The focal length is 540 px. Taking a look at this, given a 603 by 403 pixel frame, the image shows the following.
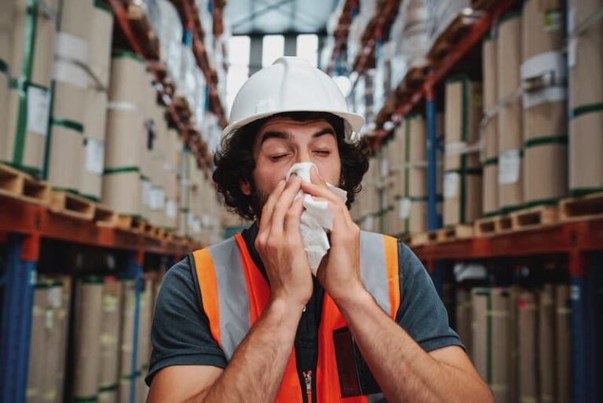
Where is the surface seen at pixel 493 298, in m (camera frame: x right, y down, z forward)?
(1.41, 0.72, 3.96)

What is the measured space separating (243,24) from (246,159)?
20.6m

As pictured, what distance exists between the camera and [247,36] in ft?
72.4

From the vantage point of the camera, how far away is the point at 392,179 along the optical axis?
654 centimetres

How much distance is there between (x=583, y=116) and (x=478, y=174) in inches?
75.1

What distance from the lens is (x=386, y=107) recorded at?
6695 millimetres

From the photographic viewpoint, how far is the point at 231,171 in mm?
2166

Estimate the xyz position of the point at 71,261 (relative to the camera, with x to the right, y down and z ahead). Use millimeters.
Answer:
(-2031, 533, 4730)

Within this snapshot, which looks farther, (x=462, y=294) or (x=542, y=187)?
(x=462, y=294)

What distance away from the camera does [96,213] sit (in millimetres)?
4051

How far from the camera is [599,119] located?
260 cm

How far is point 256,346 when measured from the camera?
1.37 metres

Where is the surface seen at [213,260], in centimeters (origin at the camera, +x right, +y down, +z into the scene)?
(-28, 19, 169)

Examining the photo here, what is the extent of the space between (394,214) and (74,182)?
385cm

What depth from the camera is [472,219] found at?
454 centimetres

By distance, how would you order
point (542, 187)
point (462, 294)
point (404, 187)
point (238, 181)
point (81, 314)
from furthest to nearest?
point (404, 187) > point (462, 294) > point (81, 314) > point (542, 187) > point (238, 181)

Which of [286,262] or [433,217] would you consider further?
[433,217]

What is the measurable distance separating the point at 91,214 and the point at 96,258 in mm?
1926

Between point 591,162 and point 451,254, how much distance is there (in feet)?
7.39

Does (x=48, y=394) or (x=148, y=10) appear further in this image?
(x=148, y=10)

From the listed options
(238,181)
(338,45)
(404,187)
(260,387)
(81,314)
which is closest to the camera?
(260,387)

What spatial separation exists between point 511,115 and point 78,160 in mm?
2881

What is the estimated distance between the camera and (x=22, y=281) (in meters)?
2.84
